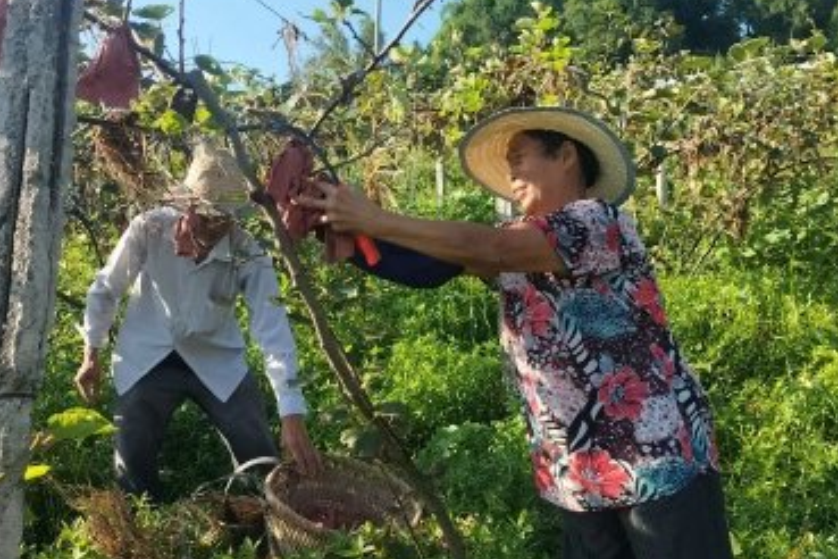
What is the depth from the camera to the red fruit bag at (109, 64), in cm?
156.0
